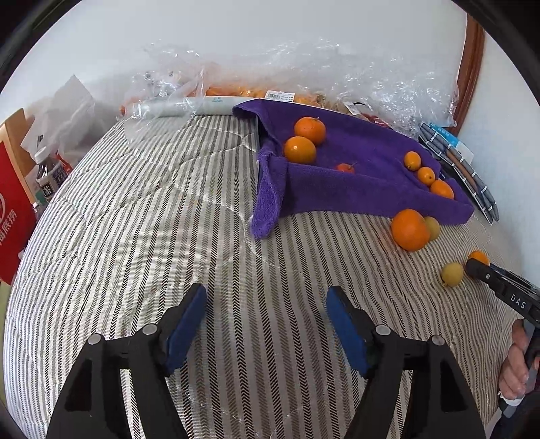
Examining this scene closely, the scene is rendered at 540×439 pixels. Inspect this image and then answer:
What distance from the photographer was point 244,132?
26.9cm

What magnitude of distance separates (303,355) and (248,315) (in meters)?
0.040

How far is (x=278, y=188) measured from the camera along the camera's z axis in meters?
0.140

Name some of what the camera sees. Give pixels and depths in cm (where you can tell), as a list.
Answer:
- red bag [14,209]
- purple towel-lined tray [371,189]: 16.8 cm
- small red fruit [345,167]

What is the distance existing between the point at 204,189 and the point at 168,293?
0.101 m

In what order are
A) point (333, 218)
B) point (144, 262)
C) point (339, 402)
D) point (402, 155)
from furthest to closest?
1. point (402, 155)
2. point (333, 218)
3. point (144, 262)
4. point (339, 402)

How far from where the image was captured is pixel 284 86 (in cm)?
35.1

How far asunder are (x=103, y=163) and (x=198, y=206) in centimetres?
17.2

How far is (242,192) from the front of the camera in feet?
0.605

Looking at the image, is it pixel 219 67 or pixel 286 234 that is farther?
pixel 219 67

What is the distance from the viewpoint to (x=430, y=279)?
0.149 metres

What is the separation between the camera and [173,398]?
76 millimetres

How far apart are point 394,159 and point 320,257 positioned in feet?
0.822

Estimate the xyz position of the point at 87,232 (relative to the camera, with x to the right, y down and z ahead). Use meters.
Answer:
(-0.157, -0.001, 0.132)

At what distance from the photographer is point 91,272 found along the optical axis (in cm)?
11.2

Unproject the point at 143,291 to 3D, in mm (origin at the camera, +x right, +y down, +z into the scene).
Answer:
(-79, 37, 113)

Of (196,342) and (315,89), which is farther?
(315,89)

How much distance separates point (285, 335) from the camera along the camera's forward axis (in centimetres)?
10.9
